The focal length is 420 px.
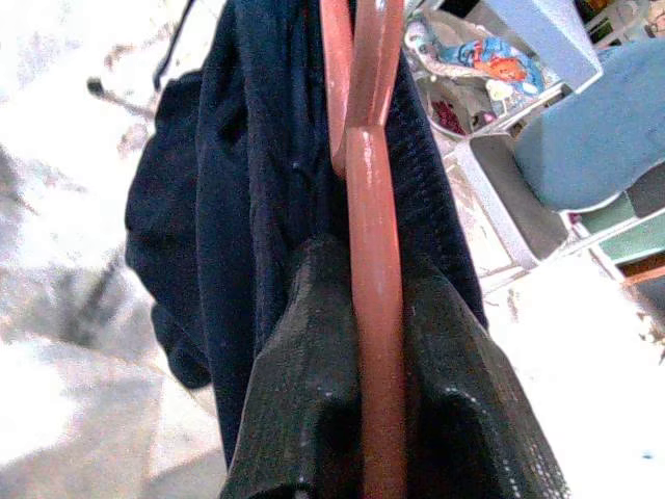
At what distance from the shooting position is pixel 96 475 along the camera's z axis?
2.174 ft

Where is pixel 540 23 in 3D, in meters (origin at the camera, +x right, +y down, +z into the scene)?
(0.288, -0.303, 0.579)

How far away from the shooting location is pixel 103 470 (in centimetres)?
67.1

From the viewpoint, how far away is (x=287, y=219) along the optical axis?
4.11 inches

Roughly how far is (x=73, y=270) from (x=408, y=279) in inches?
33.50

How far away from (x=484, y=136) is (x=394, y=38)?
1146mm

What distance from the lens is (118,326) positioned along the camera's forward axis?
0.775 m

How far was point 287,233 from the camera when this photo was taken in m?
0.103

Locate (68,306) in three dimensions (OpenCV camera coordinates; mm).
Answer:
(-463, 109, 742)

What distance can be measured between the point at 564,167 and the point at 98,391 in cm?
116.8

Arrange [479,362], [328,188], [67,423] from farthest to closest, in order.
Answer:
1. [67,423]
2. [328,188]
3. [479,362]

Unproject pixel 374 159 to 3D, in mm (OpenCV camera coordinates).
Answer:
(8, -15, 74)

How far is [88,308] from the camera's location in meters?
0.759

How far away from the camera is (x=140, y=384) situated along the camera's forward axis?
75.5 cm

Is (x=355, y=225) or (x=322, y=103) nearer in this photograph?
(x=355, y=225)

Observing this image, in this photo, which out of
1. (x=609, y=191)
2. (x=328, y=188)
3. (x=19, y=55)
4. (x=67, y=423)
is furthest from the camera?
(x=609, y=191)

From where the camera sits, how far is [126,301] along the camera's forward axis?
31.51 inches

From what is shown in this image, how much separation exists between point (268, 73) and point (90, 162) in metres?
0.891

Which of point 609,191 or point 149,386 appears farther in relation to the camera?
point 609,191

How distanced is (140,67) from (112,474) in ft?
2.861

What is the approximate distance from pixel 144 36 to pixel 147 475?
0.984m

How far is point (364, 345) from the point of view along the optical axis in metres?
0.064

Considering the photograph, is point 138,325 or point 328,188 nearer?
point 328,188
